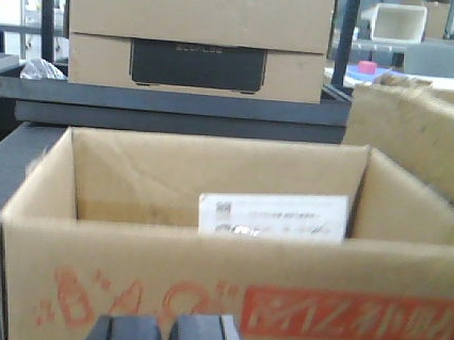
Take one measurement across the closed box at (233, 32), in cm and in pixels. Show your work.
True size ≈ 45.6 cm
Opposite edges: (70, 20), (328, 40)
Size in pixels = √((328 - 70)² + (40 - 20)²) = 259 px
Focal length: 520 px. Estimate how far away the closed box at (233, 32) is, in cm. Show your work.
Distance from the camera = focal length · true size / size in pixels = 520 · 45.6 / 259 = 91.6 cm
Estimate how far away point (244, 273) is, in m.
0.21
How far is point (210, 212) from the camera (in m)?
0.34
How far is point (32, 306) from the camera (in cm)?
21.4
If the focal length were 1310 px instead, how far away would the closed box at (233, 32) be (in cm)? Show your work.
Distance from the camera = focal length · true size / size in pixels = 1310 · 45.6 / 259 = 230.6 cm
